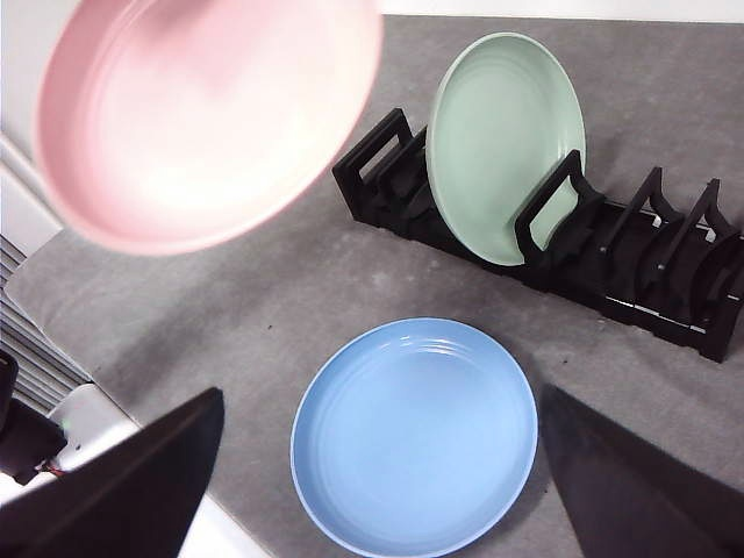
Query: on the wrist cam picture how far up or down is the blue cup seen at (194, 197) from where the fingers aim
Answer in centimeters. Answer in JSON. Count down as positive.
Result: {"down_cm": null}
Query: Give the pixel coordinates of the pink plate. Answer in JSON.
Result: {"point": [199, 116]}
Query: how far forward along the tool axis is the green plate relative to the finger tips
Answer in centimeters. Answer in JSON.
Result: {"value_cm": 38.9}
